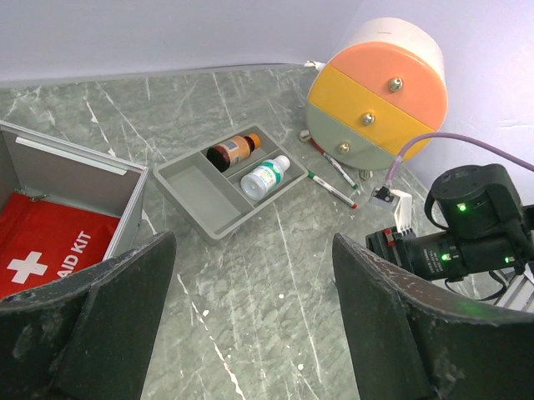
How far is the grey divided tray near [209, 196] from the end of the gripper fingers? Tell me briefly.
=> About 38.5 centimetres.
